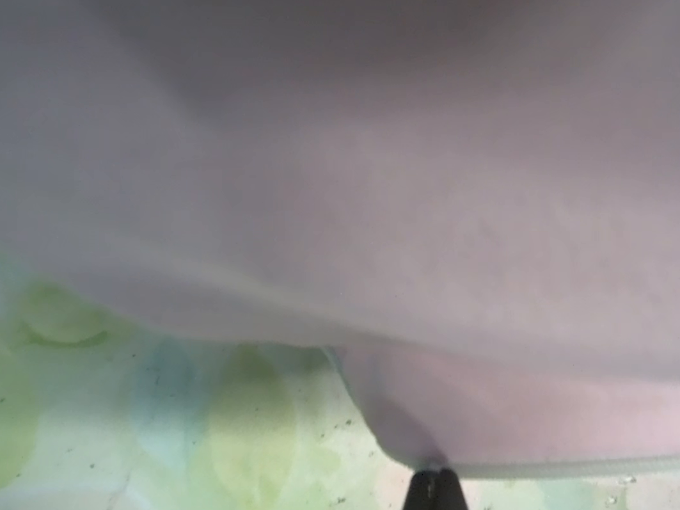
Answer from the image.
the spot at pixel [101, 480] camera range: 14.5 centimeters
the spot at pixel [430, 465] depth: 11.6 centimeters
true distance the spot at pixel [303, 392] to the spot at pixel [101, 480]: 6.0 centimeters
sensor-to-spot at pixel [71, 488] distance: 14.6 centimeters
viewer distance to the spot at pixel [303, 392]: 13.3 centimeters
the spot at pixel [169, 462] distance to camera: 14.2 centimeters
